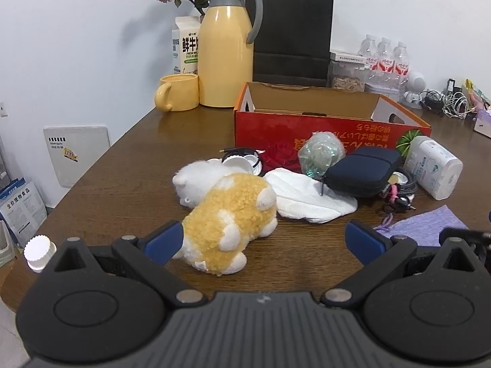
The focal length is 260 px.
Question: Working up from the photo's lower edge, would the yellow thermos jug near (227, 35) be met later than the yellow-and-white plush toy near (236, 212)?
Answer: yes

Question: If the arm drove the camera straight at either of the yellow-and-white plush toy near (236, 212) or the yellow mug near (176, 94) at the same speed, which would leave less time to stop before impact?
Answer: the yellow-and-white plush toy

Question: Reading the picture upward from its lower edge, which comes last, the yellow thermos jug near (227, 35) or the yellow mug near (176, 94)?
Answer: the yellow thermos jug

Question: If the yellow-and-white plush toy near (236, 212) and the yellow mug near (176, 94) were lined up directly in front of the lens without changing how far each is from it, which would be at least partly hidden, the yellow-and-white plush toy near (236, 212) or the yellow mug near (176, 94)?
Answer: the yellow mug

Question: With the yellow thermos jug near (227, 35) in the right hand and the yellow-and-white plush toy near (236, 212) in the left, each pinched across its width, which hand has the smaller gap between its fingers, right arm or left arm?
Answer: left arm

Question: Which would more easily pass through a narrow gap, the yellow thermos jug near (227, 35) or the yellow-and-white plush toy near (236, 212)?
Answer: the yellow-and-white plush toy

